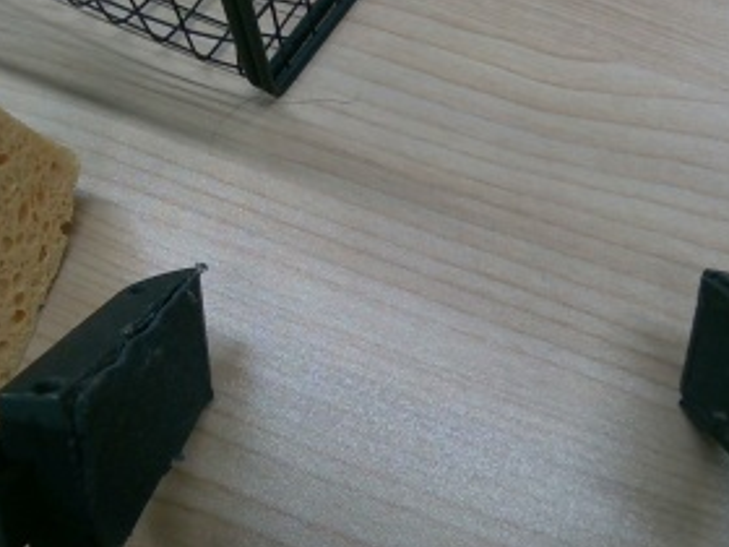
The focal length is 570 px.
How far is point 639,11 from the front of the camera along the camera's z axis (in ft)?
0.461

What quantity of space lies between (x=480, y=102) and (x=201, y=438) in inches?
3.63

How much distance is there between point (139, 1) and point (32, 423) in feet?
0.427

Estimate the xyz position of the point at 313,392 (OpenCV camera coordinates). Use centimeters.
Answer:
(-0.9, 2.1, 10.1)

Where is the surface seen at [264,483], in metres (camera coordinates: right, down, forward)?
(-0.016, 0.035, 0.095)

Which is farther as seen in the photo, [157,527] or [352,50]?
[352,50]

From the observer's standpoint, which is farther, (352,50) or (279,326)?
(352,50)

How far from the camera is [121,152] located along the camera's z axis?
12.8cm

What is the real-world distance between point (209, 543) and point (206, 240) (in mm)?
56

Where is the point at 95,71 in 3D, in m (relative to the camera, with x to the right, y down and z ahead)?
(-0.066, -0.050, 0.141)

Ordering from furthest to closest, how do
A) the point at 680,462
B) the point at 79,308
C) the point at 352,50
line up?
1. the point at 352,50
2. the point at 79,308
3. the point at 680,462

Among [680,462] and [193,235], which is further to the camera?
[193,235]

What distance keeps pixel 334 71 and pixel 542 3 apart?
58 millimetres

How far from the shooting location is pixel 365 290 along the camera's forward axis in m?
0.109

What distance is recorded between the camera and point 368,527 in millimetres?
91

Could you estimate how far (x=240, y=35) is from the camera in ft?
0.380

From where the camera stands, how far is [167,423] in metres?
0.077

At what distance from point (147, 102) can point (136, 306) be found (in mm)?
77

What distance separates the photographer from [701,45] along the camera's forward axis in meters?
0.134

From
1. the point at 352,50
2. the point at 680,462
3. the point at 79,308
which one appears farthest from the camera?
the point at 352,50

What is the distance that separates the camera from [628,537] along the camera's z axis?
3.44 inches

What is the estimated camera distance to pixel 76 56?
143 mm

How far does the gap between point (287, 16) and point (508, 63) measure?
0.057 metres
